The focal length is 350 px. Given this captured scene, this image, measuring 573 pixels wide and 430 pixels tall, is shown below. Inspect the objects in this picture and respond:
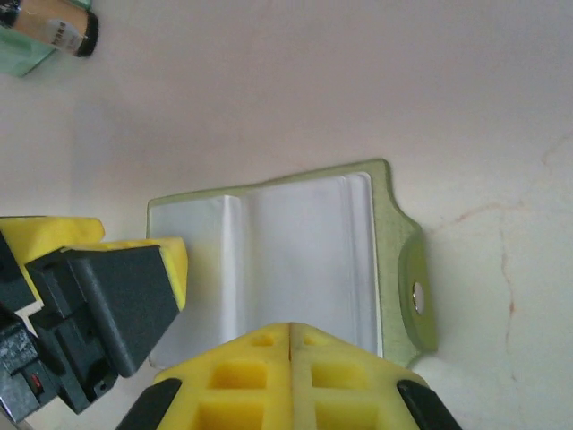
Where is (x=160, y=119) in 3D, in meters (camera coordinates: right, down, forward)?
(-0.090, -0.070, 0.255)

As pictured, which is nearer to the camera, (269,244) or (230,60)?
(269,244)

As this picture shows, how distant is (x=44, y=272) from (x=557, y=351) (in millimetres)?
177

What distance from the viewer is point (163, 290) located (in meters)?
0.164

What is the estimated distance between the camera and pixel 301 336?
0.082 meters

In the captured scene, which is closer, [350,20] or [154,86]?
[350,20]

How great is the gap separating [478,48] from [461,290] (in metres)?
0.089

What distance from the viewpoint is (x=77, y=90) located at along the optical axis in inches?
13.89

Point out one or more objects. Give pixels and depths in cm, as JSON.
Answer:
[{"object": "small olive-green folding card holder", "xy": [295, 260], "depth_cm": 17.0}, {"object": "pale round snap button", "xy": [418, 296], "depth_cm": 13.7}]

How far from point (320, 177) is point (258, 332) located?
97mm

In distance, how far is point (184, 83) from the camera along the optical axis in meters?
0.240

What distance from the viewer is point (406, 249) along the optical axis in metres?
0.140

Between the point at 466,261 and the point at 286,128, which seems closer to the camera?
the point at 466,261

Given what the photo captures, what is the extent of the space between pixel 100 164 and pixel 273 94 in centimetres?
20.2

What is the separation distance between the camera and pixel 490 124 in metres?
0.125

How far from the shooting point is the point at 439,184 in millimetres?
135

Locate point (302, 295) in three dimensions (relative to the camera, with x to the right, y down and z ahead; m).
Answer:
(0.008, 0.038, 0.167)

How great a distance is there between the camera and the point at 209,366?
2.72 inches
